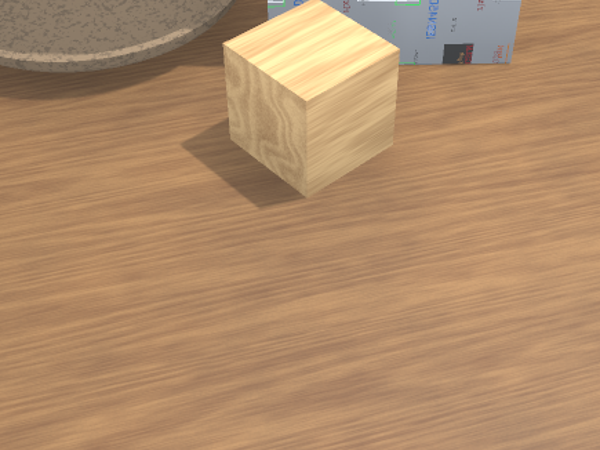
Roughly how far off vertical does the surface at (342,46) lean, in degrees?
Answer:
90°
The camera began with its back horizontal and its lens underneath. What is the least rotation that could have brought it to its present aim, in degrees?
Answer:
45°
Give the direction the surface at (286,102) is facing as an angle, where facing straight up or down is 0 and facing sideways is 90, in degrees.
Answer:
90°
